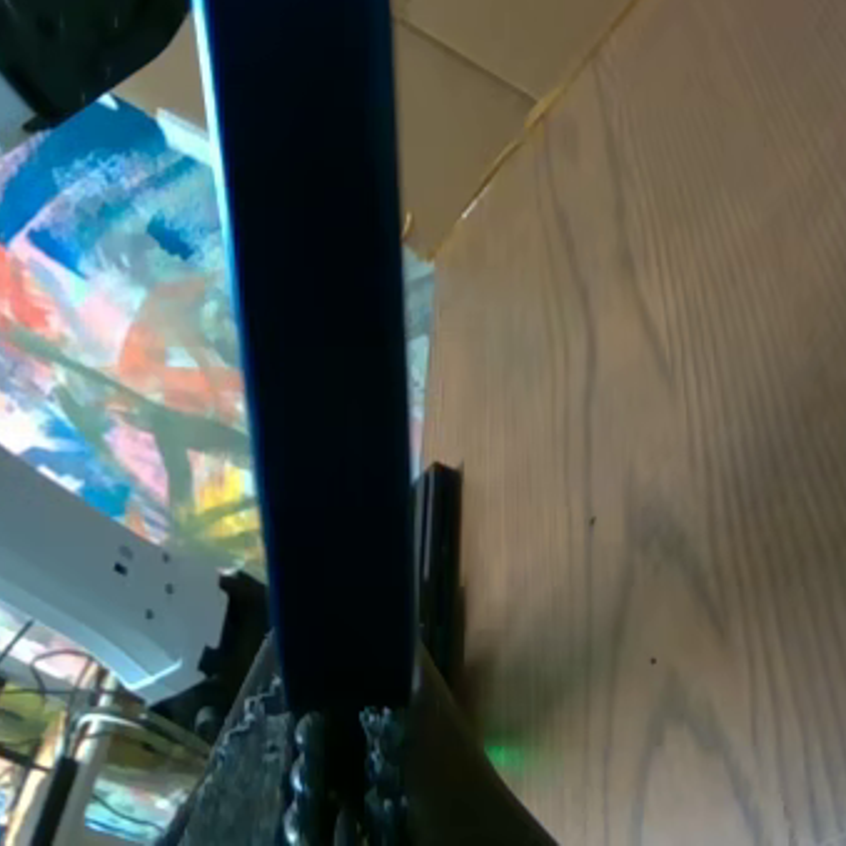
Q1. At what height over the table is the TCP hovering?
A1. approximately 9.0 inches

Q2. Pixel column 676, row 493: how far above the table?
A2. approximately 0.0 inches

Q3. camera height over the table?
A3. approximately 10.3 inches

